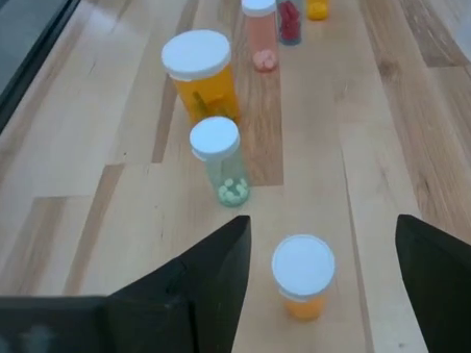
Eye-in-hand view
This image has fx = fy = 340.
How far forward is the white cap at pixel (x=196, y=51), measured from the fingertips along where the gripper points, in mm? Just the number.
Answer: 135
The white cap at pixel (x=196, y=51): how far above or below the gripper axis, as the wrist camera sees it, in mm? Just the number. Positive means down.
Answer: -49
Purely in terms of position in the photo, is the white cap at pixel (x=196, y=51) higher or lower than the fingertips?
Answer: higher
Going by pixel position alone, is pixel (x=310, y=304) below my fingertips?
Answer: yes
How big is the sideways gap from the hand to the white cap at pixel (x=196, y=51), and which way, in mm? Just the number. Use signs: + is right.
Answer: -67
